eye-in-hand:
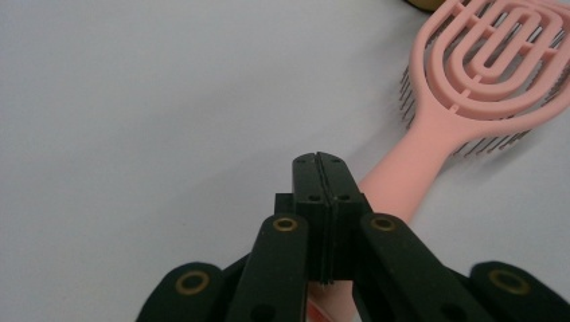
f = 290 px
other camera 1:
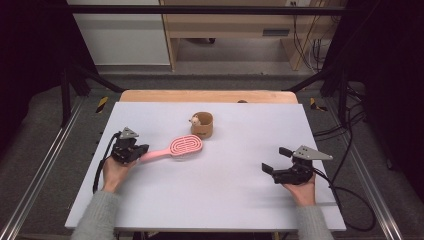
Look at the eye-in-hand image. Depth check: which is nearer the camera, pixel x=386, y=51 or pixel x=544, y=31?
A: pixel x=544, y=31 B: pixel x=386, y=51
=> A: pixel x=544, y=31
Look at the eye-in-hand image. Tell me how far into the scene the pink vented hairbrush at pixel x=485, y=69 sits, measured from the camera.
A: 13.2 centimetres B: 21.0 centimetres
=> A: 13.2 centimetres
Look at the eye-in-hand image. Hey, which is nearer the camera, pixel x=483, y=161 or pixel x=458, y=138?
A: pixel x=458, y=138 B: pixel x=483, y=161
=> A: pixel x=458, y=138
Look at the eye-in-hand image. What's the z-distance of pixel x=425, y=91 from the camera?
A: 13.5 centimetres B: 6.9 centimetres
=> A: 13.5 centimetres
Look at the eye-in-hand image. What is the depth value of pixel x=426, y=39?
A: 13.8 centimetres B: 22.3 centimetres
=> A: 13.8 centimetres
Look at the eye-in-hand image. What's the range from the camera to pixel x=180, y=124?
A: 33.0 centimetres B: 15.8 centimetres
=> B: 15.8 centimetres
